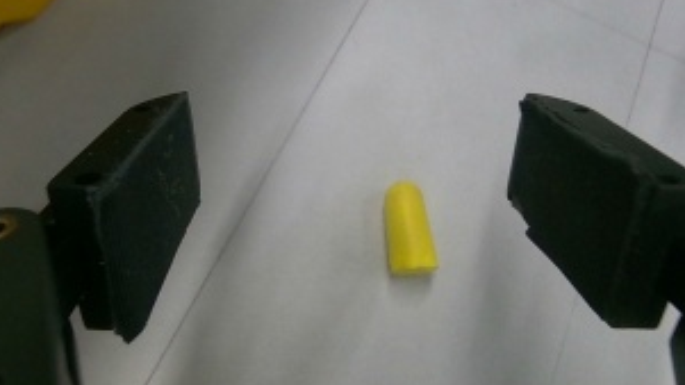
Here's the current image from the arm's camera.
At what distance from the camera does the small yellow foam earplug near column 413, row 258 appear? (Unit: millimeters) 121 mm
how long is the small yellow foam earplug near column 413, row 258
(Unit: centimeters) 2.4 cm
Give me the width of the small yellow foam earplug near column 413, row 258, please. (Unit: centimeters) 1.0 cm
